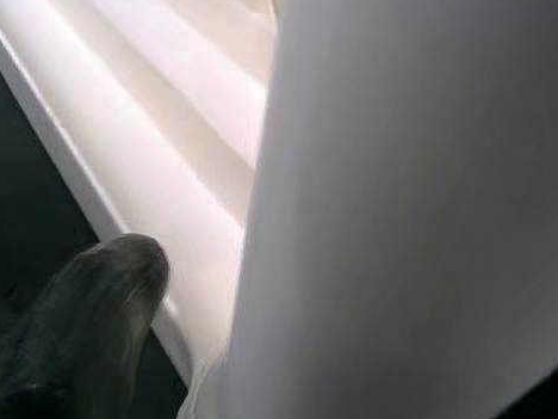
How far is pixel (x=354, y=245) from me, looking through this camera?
6.1 cm
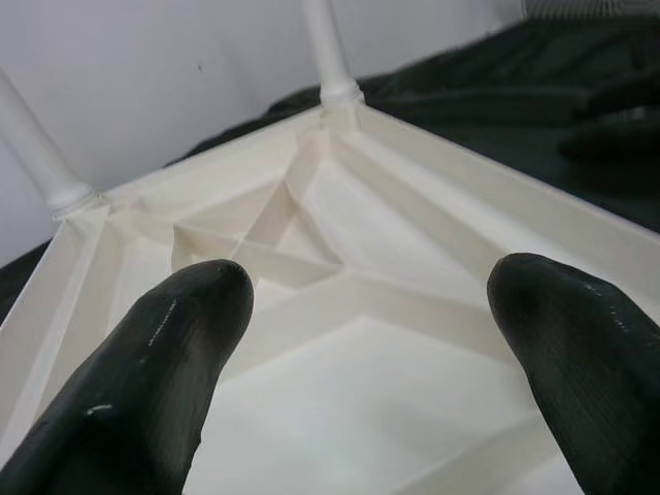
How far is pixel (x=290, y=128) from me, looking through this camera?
41.6 cm
